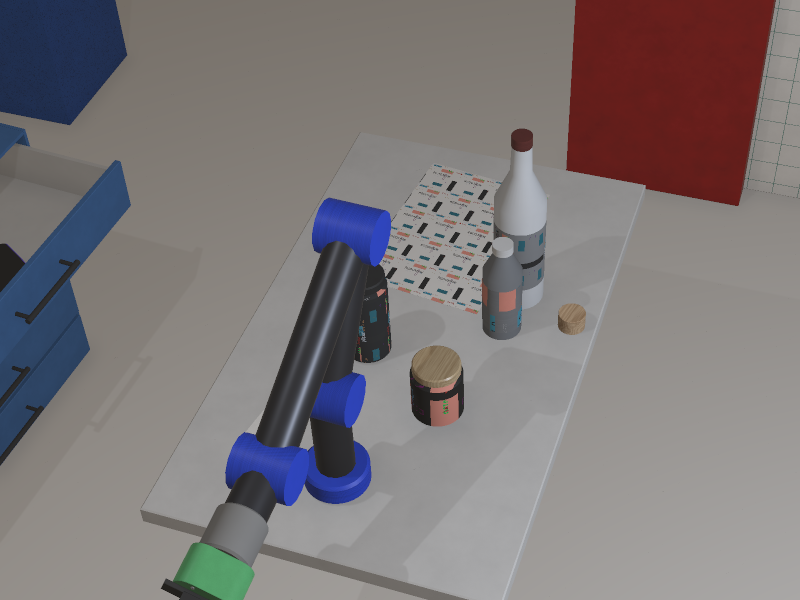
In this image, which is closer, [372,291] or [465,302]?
[372,291]

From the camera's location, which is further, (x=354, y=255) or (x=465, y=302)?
(x=465, y=302)

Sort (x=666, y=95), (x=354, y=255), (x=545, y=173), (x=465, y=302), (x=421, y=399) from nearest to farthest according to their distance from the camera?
(x=354, y=255) → (x=421, y=399) → (x=465, y=302) → (x=545, y=173) → (x=666, y=95)

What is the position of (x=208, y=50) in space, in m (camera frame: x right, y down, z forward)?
(-0.529, -0.689, 3.835)

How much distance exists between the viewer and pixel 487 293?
1.987 metres

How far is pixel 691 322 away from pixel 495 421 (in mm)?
1212

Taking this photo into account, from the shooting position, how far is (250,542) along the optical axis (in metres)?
1.547

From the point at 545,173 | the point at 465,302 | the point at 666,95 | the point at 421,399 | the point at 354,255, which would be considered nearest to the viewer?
the point at 354,255

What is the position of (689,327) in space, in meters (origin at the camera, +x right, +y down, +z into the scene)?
(0.629, 0.060, 3.018)

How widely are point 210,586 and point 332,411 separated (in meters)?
0.297

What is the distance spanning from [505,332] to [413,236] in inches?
10.53

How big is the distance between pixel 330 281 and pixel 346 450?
26.3cm

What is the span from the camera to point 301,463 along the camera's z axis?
162.4 centimetres

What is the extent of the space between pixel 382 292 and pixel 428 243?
0.931ft

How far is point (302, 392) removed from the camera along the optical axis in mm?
1626

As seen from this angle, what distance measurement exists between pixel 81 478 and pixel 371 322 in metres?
1.084

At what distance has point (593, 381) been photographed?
292.0 cm

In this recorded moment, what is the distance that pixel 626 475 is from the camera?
107.96 inches

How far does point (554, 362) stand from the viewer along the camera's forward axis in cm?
200.5

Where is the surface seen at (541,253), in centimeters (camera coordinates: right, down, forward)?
(20.6, -6.8, 202.3)

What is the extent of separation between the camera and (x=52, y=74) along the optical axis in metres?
3.506

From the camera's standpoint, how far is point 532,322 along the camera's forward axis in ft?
6.769
